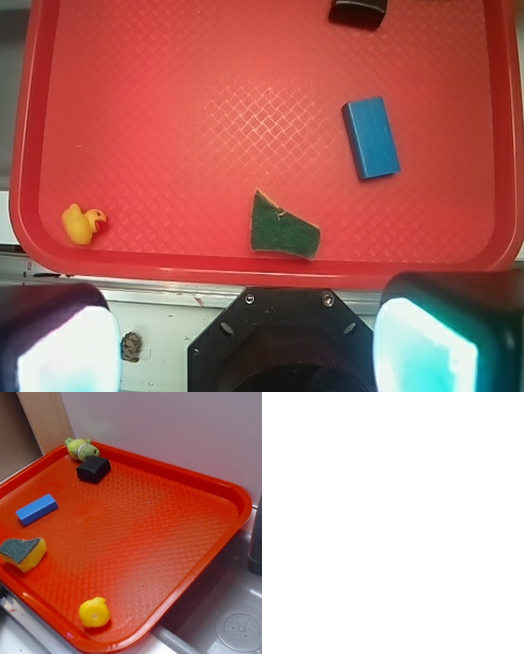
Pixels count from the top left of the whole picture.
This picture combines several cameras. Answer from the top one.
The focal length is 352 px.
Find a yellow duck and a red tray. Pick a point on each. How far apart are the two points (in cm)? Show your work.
Yellow duck: at (81, 225), depth ≈ 27.1 cm
Red tray: at (262, 272), depth ≈ 26.8 cm
Gap across the image ≈ 14.6 cm
Depth gap = 27.1 - 26.8 = 0.3 cm
Straight-line distance = √(gap across the image² + depth gap²) = √(14.6² + 0.3²) = 14.6 cm
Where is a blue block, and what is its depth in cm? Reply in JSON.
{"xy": [371, 137], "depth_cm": 28.4}
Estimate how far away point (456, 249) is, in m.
0.282
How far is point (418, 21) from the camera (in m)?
0.303
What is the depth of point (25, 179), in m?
0.285
